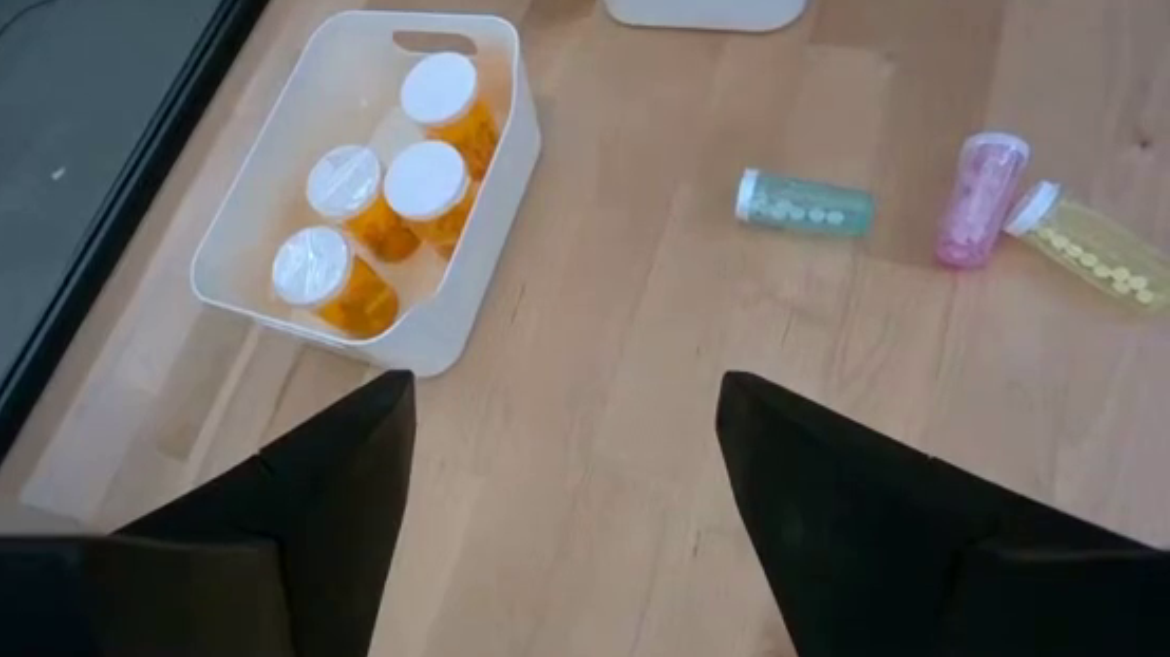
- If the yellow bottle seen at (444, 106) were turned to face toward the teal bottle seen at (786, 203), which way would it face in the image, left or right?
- Right.
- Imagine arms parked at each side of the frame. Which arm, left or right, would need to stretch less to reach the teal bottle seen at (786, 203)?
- Right.
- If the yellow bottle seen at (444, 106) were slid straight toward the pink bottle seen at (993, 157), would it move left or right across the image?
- Right.
